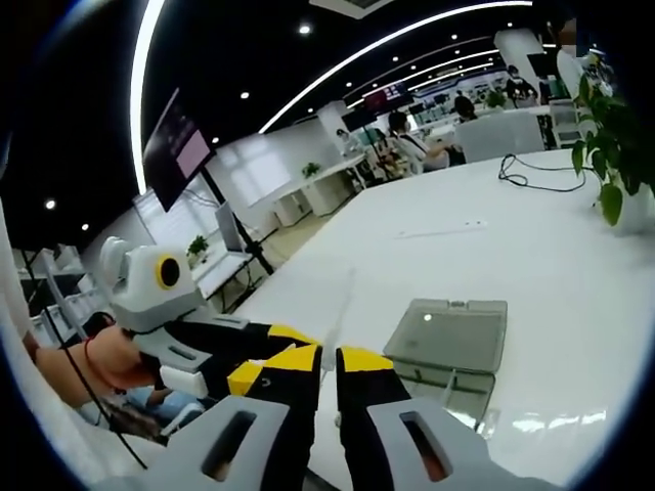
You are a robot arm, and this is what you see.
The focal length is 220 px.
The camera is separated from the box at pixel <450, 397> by 18.9 centimeters.
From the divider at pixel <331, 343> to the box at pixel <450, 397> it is 24.5 centimeters.
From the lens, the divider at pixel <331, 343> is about 38.6 centimeters away.
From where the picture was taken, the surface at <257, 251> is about 99.6 centimeters away.
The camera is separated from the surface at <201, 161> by 64.1 centimeters.
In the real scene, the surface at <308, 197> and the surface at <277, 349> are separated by 415.8 centimeters, point to point.
